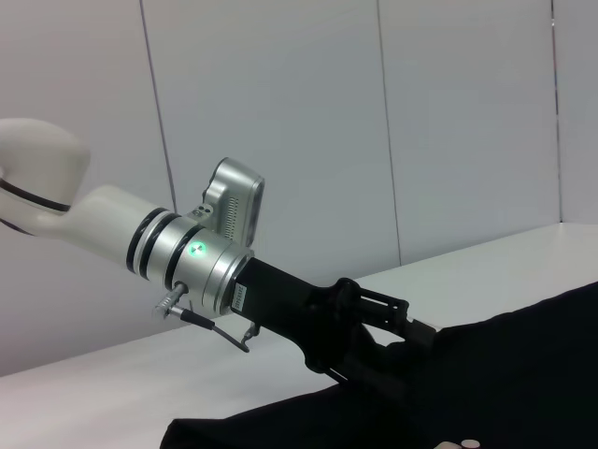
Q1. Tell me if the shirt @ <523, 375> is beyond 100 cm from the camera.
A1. no

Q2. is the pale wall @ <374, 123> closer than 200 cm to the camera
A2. yes

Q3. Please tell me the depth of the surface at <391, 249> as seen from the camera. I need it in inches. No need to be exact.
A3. 40

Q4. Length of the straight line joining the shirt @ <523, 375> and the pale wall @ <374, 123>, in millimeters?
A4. 546

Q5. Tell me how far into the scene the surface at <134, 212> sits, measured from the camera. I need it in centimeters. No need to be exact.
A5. 50

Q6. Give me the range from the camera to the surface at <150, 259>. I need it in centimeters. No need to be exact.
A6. 49

